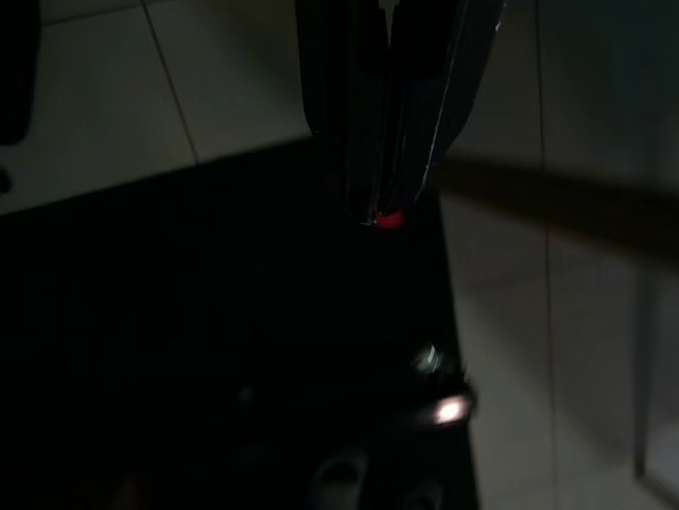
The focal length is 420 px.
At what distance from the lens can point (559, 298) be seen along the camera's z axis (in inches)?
33.82

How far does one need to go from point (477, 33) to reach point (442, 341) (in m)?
0.799

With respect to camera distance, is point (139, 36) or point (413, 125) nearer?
point (413, 125)

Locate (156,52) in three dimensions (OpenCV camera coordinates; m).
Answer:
(-0.263, -0.306, 0.611)

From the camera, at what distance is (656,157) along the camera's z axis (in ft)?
2.565

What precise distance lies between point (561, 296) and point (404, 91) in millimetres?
914

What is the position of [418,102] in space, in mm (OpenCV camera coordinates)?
(14, -27, 70)

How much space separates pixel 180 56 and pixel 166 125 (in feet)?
0.336

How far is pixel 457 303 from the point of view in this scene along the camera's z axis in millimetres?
831

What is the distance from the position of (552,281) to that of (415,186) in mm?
860

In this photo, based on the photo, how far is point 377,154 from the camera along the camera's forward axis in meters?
0.081

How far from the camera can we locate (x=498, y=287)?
827 mm

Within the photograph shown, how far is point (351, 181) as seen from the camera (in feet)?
0.287

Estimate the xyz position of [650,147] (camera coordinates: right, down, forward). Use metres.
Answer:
(0.585, -0.216, 0.776)

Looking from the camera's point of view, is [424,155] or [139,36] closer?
[424,155]

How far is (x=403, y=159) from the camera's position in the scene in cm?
8.1

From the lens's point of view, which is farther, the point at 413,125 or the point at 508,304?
the point at 508,304

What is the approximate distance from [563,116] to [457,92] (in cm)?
79.9

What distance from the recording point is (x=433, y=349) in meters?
0.824

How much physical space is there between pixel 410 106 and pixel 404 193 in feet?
0.077

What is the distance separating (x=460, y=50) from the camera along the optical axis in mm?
66

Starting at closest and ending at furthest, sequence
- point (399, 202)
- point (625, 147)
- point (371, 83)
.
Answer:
point (371, 83) → point (399, 202) → point (625, 147)

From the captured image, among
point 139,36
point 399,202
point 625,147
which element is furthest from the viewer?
point 625,147
